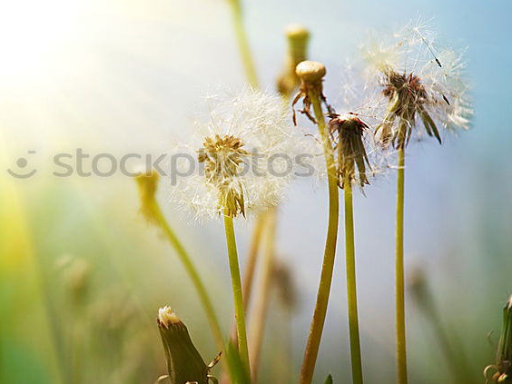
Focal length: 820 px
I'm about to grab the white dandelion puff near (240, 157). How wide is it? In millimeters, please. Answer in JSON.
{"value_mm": 42}
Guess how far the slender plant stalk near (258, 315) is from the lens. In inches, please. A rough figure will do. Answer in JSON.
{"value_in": 11}
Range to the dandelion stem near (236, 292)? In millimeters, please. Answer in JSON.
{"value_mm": 201}
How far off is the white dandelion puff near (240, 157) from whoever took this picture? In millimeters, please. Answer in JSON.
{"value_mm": 240}
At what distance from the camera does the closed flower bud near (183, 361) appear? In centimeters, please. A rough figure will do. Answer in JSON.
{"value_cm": 21}
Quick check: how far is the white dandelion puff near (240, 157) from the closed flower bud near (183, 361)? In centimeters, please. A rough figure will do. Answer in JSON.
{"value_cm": 6}
